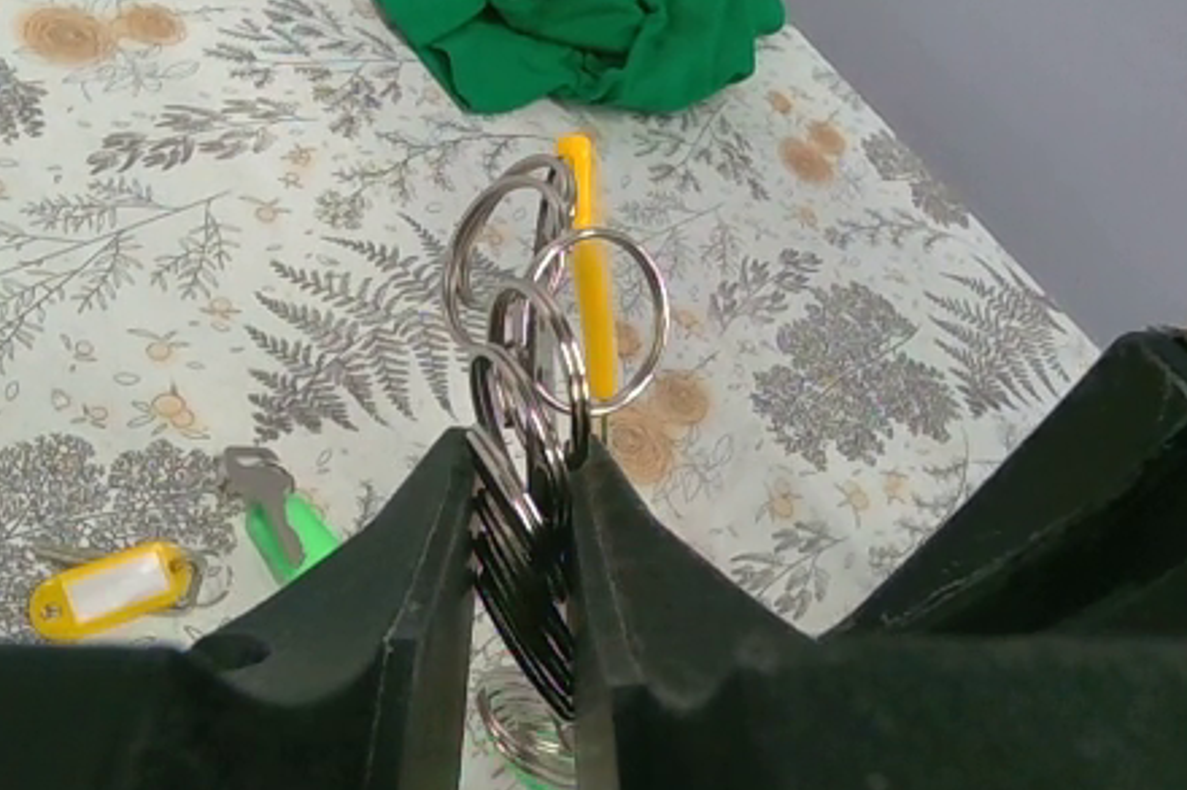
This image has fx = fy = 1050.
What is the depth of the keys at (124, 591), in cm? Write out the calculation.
Real span ≈ 4.9 cm
Edges: (36, 591), (198, 591)
Apparent span = 198 − 36 = 162 px
Distance = focal length × real span ÷ apparent span = 1050 × 4.9 ÷ 162 = 31.8 cm
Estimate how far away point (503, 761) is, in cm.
35.3
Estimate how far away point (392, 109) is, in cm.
53.2
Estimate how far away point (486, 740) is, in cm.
35.7
